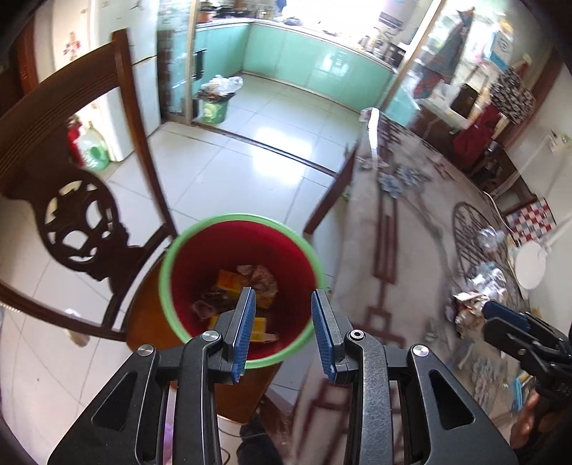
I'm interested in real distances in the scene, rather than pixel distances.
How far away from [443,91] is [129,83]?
4.317ft

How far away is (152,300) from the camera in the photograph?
19.49 inches

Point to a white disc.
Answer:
(531, 264)

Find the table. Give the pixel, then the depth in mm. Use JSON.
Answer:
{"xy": [404, 243], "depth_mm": 325}

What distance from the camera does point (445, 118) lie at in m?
0.852

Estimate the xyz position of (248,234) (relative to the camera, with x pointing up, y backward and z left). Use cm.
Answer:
(0.2, -39.5, 6.2)

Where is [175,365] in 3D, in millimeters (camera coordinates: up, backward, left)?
(-49, -65, 40)

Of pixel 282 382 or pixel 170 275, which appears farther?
pixel 282 382

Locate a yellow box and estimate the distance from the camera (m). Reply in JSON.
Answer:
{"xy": [228, 280], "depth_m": 0.479}

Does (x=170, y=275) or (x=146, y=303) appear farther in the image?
(x=146, y=303)

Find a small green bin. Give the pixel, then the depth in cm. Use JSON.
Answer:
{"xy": [215, 107], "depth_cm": 139.2}

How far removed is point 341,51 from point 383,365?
268.8 centimetres

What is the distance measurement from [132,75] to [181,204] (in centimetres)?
95.7

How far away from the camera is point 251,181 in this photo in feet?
4.277

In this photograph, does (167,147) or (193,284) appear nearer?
(193,284)

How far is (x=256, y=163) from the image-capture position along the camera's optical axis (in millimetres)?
1392

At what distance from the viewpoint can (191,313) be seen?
0.382 meters

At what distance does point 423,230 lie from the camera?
35.8 cm

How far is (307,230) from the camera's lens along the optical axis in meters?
1.184

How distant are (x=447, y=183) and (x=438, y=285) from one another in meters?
0.382

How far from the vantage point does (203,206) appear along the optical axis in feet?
3.742
